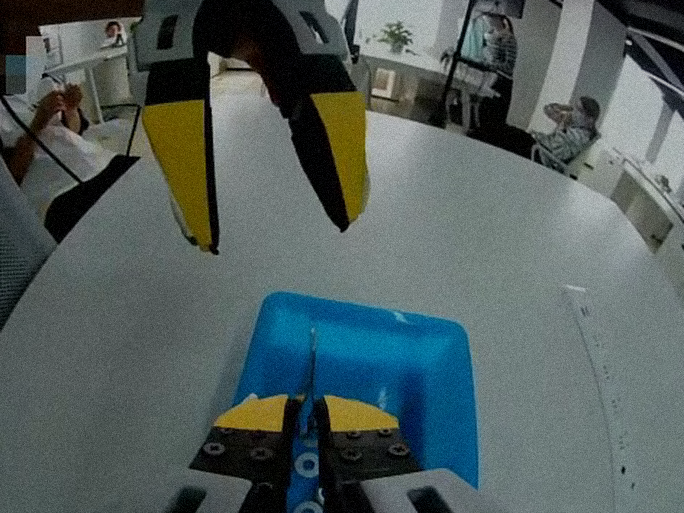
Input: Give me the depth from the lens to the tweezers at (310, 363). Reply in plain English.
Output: The estimated depth of the tweezers at (310, 363) from the camera is 18.2 cm.
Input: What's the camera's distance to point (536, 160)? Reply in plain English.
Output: The depth of point (536, 160) is 165.2 cm.
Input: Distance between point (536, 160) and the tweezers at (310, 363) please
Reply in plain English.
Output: As the crow flies, point (536, 160) to the tweezers at (310, 363) is 209.3 cm.
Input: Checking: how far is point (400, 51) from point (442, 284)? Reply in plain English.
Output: distance from point (400, 51) to point (442, 284) is roughly 290.9 cm
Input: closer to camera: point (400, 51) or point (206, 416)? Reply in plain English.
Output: Between point (206, 416) and point (400, 51), the nearer to the camera turns out to be point (206, 416).
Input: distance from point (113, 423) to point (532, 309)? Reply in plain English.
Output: Point (532, 309) lies at a distance from point (113, 423) of about 37.0 cm.
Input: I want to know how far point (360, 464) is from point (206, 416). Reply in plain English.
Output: The direct distance between point (360, 464) and point (206, 416) works out to 13.0 cm.
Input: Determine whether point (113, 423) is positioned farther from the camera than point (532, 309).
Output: No
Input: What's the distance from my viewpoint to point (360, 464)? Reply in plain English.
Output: The estimated depth of point (360, 464) from the camera is 6.5 cm.
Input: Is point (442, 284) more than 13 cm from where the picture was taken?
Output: Yes
